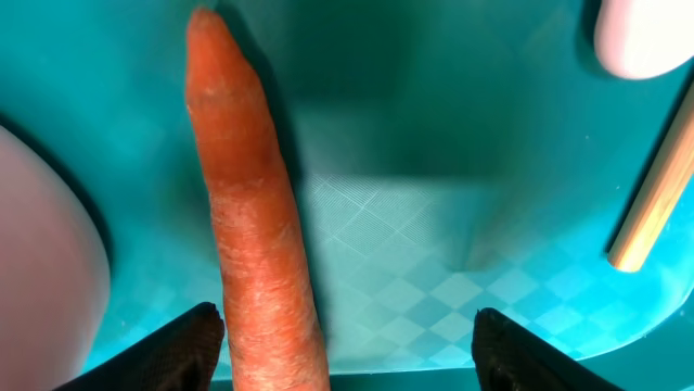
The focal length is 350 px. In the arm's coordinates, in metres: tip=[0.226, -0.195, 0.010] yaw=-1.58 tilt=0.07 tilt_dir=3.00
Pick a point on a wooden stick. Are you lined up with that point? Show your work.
Wooden stick: at (670, 172)
Where the gripper would land: (345, 281)
Error right in the picture ≈ 0.077 m
Error up in the picture ≈ 0.042 m
Picture right, in the arm's axes = (cos(yaw), sin(yaw)) = (cos(-1.58), sin(-1.58)) = (-0.009, -1.000)
Picture up, in the arm's axes = (-sin(yaw), cos(yaw)) = (1.000, -0.009)
Move = error right × picture right + error up × picture up = 0.077 × (-0.009, -1.000) + 0.042 × (1.000, -0.009) = (0.041, -0.077) m
New position = tip + move = (0.226, -0.195) + (0.041, -0.077) = (0.267, -0.272) m
Length of the move = √(0.041² + (-0.077)²) = 0.087 m
Lined up (within 0.02 m)? 0.087 ≥ 0.02, so no
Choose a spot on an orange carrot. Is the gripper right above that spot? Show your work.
Orange carrot: at (275, 338)
Where the gripper would land: (345, 281)
Error right in the picture ≈ -0.017 m
Error up in the picture ≈ 0.002 m
Picture right, in the arm's axes = (cos(yaw), sin(yaw)) = (cos(-1.58), sin(-1.58)) = (-0.009, -1.000)
Picture up, in the arm's axes = (-sin(yaw), cos(yaw)) = (1.000, -0.009)
Move = error right × picture right + error up × picture up = -0.017 × (-0.009, -1.000) + 0.002 × (1.000, -0.009) = (0.002, 0.017) m
New position = tip + move = (0.226, -0.195) + (0.002, 0.017) = (0.228, -0.178) m
Length of the move = √(0.002² + 0.017²) = 0.017 m
Lined up (within 0.02 m)? 0.017 < 0.02, so yes
